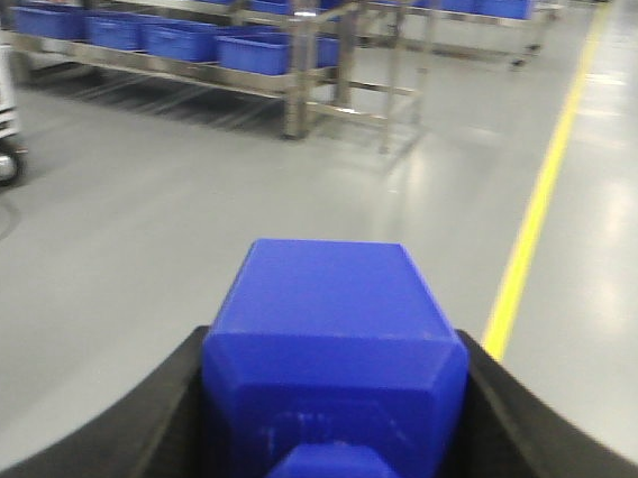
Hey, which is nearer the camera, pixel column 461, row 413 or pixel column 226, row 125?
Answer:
That would be pixel column 461, row 413.
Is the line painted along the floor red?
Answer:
No, the line on the floor is yellow.
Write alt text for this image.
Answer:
A gripper holds a blue faceted object above a grey floor, with blue bins on racks in the background.
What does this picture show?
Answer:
A bright blue, faceted object is held up close to the camera by dark gripper fingers, with a grey floor, a yellow floor line and racks of blue bins behind it.
